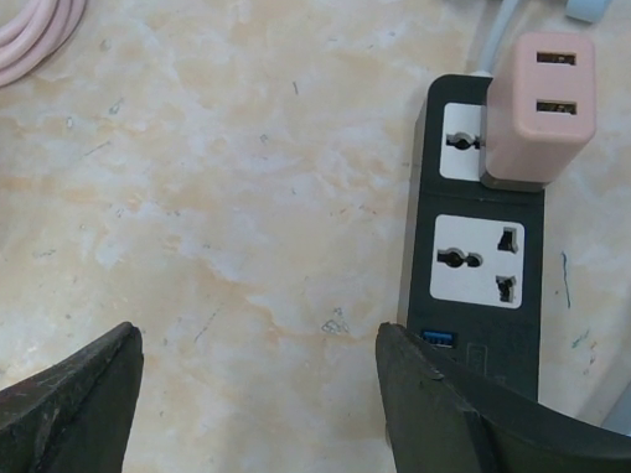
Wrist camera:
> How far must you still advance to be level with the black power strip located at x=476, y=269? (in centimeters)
4.8
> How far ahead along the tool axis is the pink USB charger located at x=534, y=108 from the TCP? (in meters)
0.066
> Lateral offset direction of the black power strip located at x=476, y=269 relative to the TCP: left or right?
right
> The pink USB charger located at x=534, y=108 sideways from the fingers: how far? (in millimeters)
87 right
